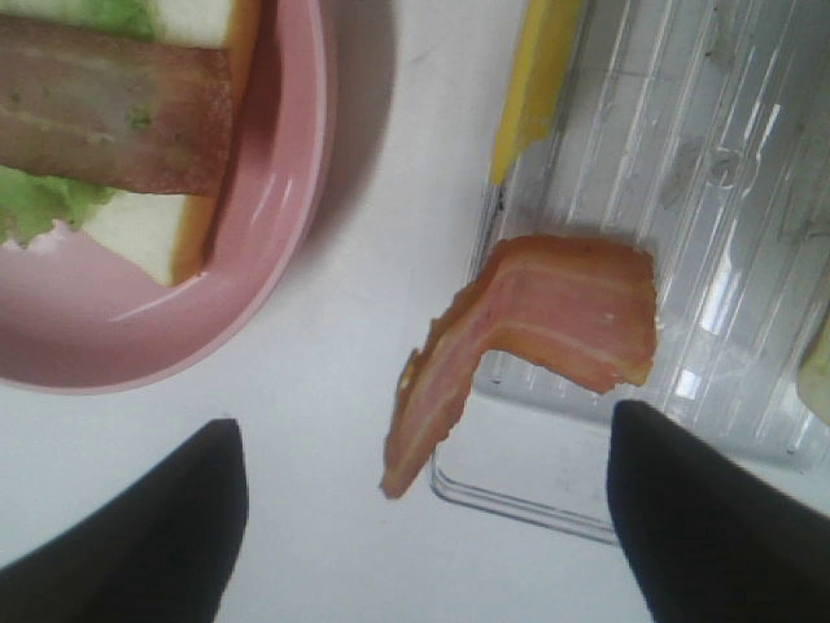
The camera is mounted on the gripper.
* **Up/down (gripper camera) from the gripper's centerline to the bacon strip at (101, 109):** Up
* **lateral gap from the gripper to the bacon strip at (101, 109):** Left 87 mm
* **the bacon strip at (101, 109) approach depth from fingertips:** 91 mm
